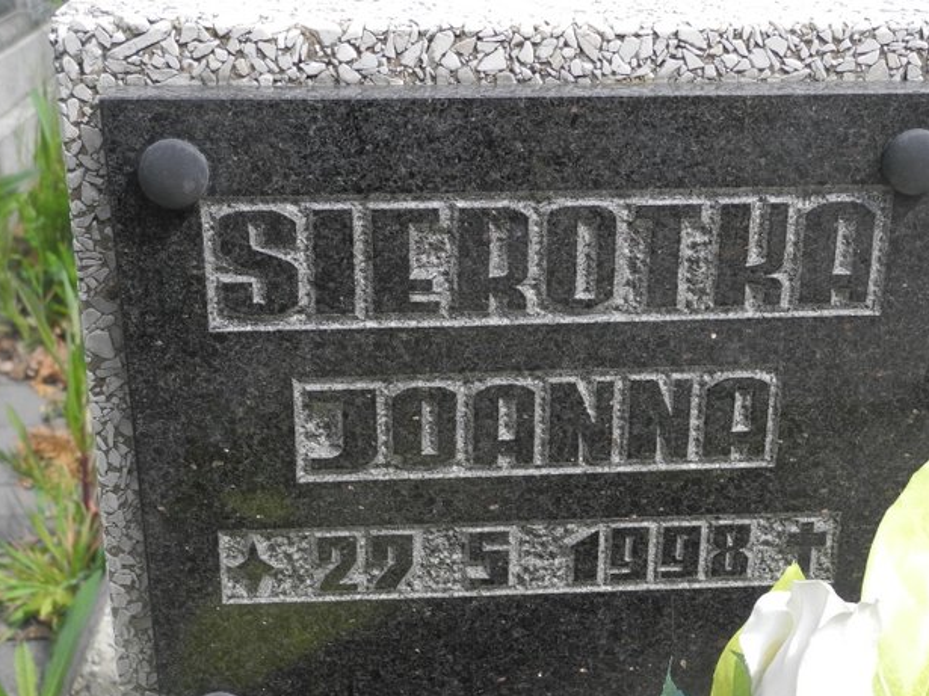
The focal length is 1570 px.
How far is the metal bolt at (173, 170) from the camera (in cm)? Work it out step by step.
Edges: (136, 174), (210, 174)
True size ≈ 3.3 cm
Size in the image = 210 − 136 = 74 px
Depth = focal length × true size / size in the image = 1570 × 3.3 / 74 = 70.0 cm
